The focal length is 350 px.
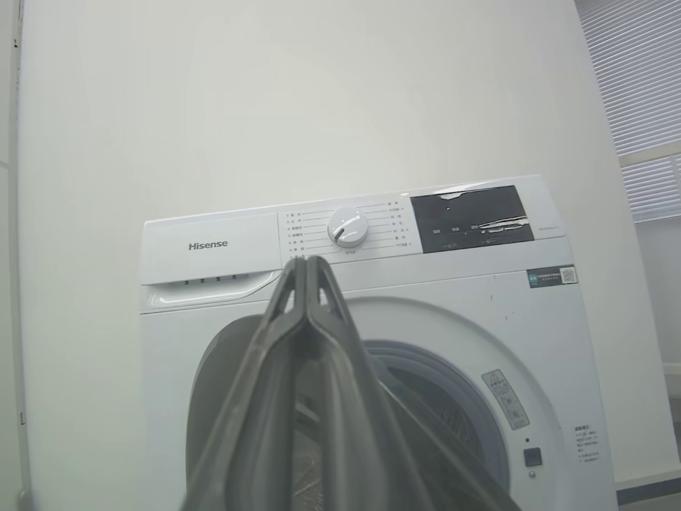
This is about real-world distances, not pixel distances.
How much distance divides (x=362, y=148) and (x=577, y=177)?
682 millimetres

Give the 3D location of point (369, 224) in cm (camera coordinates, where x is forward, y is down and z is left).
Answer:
(50.9, -4.5, -4.1)

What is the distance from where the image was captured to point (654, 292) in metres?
1.557

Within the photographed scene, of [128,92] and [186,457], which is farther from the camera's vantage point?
[128,92]

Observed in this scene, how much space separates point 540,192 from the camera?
51.4 cm

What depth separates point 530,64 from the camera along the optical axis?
3.769ft

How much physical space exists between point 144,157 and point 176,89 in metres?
0.254

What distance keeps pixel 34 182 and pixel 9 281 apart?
0.334 metres

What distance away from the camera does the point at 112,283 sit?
1036mm

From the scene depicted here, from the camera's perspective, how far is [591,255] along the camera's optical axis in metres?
1.111

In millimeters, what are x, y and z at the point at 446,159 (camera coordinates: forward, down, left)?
(1114, -303, -331)

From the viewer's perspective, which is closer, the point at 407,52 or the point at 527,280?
the point at 527,280

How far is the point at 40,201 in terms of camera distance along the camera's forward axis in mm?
1049

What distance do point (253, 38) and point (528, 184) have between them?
103.6cm

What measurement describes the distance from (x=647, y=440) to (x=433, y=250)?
3.673 feet

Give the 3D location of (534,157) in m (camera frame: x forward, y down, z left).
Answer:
(1.128, -0.311, -0.610)

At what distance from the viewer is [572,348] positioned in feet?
1.565

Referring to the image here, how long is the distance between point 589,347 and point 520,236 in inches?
6.64

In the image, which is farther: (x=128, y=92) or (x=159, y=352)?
(x=128, y=92)

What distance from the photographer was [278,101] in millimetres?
1107

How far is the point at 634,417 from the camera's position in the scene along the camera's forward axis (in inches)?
42.29
